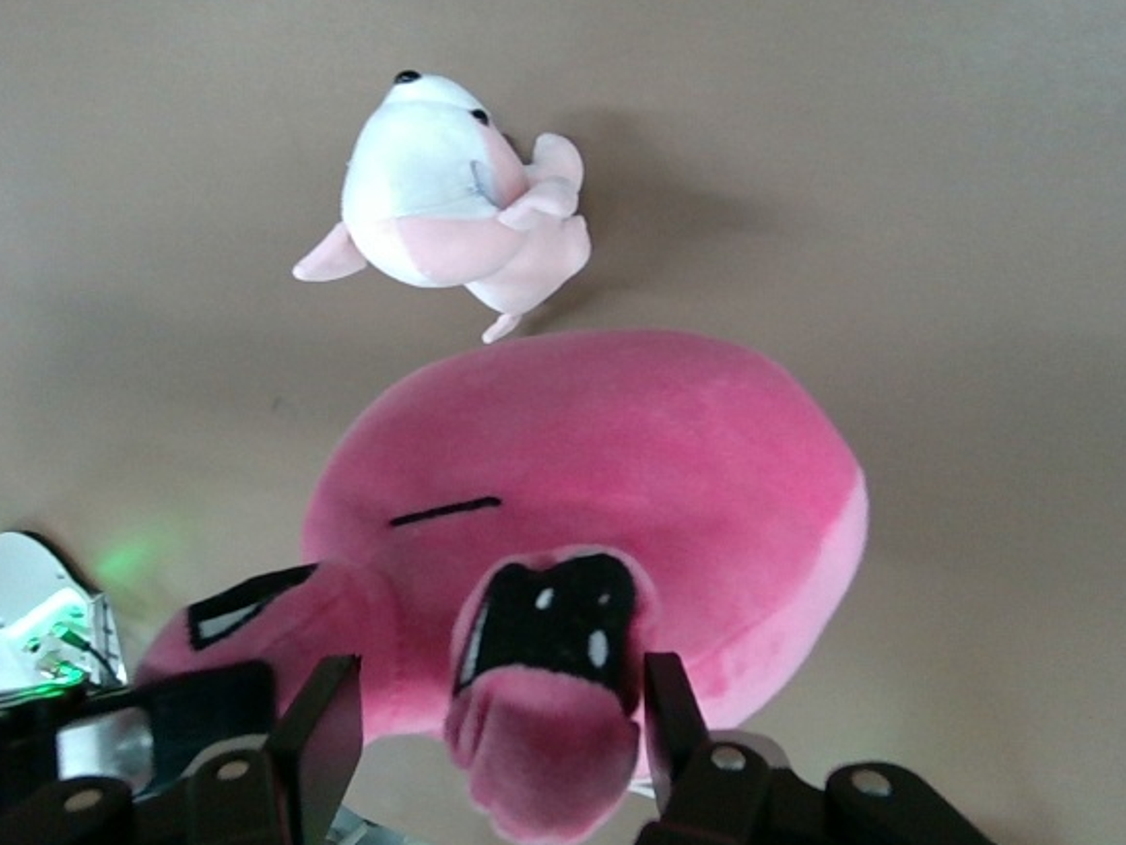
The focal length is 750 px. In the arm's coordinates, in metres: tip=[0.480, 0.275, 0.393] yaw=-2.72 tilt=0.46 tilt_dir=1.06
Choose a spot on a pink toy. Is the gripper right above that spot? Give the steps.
Pink toy: at (443, 208)
Going straight down, the gripper lands at: (500, 684)
Gap right in the image ≈ -0.136 m
Gap up in the image ≈ 0.070 m
Image right, in the arm's axes = (cos(yaw), sin(yaw)) = (cos(-2.72), sin(-2.72)) = (-0.912, -0.409)
Image up, in the arm's axes = (-sin(yaw), cos(yaw)) = (0.409, -0.912)
Move = gap right · image right + gap up · image up = -0.136 · (-0.912, -0.409) + 0.070 · (0.409, -0.912) = (0.153, -0.008) m
Goal = tip + move = (0.480, 0.275) + (0.153, -0.008) = (0.633, 0.267) m
Length of the move = √(0.153² + (-0.008)²) = 0.153 m
Lined up (within 0.02 m)? 0.153 ≥ 0.02, so no
